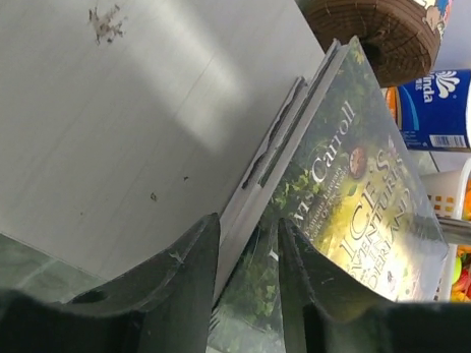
For the blue can at pixel column 428, row 107 to have a smaller x coordinate than the book at pixel column 351, row 190, which way must the x-axis increase across the image: right or left?
=> Left
Is the list [the book at pixel column 351, row 190, the blue can at pixel column 428, row 107] already sorted by image x from smallest to largest, with x growing rightward?
=> Yes
If the book at pixel column 351, row 190 and the blue can at pixel column 428, row 107 were lined up directly in front of the lens without changing how far each is from it, which would be at least partly hidden, the blue can at pixel column 428, row 107 or the book at pixel column 351, row 190?
=> The blue can
If the book at pixel column 351, row 190 and the blue can at pixel column 428, row 107 were towed in a line straight toward the camera, would the blue can at pixel column 428, row 107 be in front?
=> No
Of left or right, which half of the picture lacks the part of the white fruit basket at pixel column 444, row 186?
=> Left
